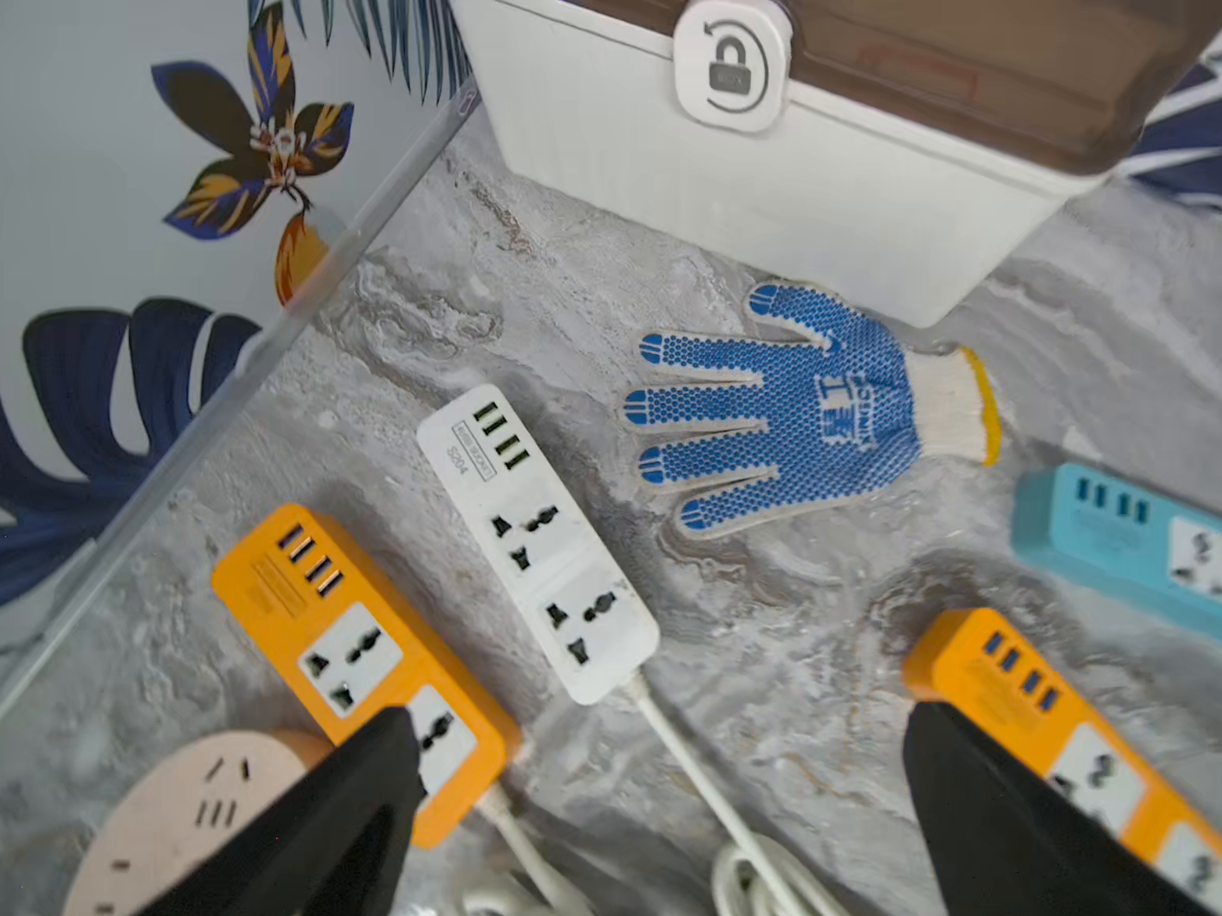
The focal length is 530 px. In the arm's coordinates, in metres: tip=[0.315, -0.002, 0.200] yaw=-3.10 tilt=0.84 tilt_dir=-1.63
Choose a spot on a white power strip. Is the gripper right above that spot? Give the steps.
White power strip: at (537, 543)
Going straight down, the gripper lands at: (629, 692)
Gap right in the image ≈ -0.047 m
Gap up in the image ≈ 0.063 m
Image right, in the arm's axes = (cos(yaw), sin(yaw)) = (cos(-3.10), sin(-3.10)) = (-0.999, -0.042)
Image up, in the arm's axes = (-sin(yaw), cos(yaw)) = (0.042, -0.999)
Move = gap right × image right + gap up × image up = -0.047 × (-0.999, -0.042) + 0.063 × (0.042, -0.999) = (0.050, -0.061) m
Target = tip + move = (0.315, -0.002) + (0.050, -0.061) = (0.365, -0.063) m
Length of the move = √(0.050² + (-0.061)²) = 0.079 m
Lined up (within 0.02 m)? 0.079 ≥ 0.02, so no
